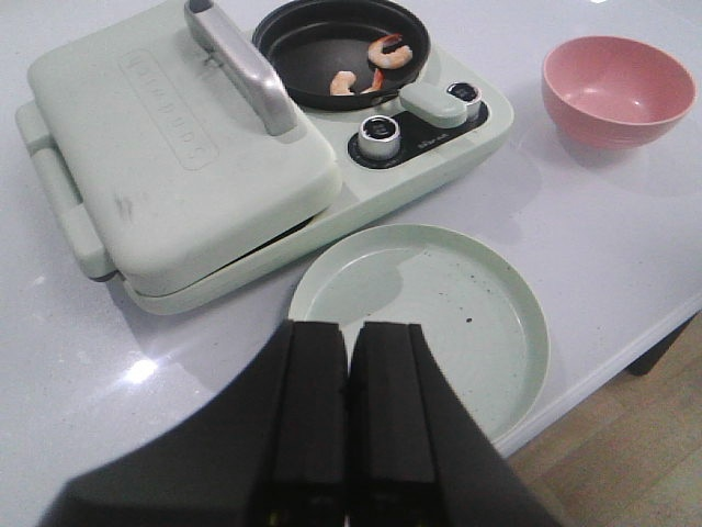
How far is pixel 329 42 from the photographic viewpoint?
0.543 m

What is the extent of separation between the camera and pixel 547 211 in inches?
18.78

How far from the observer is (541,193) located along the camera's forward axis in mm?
490

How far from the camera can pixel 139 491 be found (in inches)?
2.43

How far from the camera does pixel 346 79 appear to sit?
485 millimetres

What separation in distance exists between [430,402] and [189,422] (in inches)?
1.47

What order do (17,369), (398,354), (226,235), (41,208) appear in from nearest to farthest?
(398,354) → (226,235) → (17,369) → (41,208)

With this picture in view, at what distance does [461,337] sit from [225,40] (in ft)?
0.889

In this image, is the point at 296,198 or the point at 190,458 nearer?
the point at 190,458

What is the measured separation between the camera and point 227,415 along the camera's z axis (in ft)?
0.259

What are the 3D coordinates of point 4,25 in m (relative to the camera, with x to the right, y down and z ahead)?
(-0.422, -0.259, 0.658)

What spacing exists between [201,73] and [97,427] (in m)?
0.265

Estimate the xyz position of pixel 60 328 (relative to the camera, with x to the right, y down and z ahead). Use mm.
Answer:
(-219, 68, 409)

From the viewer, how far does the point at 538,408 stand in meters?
0.369

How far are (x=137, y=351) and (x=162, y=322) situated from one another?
28 mm

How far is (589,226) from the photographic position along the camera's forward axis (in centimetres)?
46.6

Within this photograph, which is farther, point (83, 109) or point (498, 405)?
point (83, 109)

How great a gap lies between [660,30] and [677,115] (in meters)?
0.257

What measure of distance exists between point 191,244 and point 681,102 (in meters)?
0.455

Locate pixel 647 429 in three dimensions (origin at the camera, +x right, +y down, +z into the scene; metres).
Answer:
(0.624, 0.402, 1.144)

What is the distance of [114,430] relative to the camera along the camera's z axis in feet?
1.190

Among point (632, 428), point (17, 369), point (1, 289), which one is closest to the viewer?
point (17, 369)
